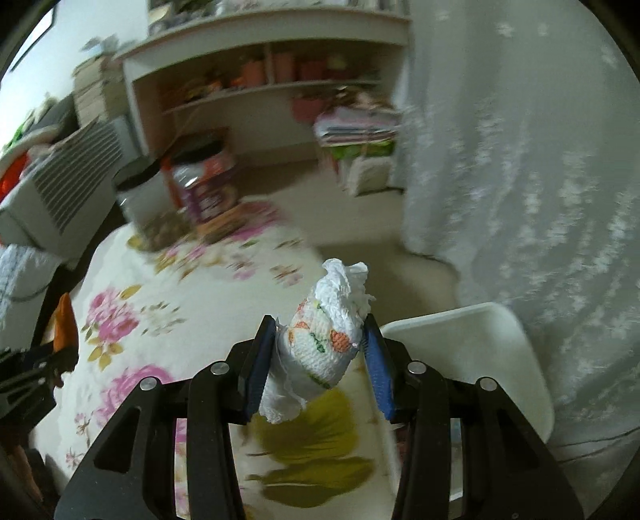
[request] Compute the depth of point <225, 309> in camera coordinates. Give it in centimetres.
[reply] approximately 30.4 cm
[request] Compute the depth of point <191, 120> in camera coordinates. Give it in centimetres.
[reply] approximately 93.0 cm
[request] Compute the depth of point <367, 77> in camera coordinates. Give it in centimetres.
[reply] approximately 84.8 cm
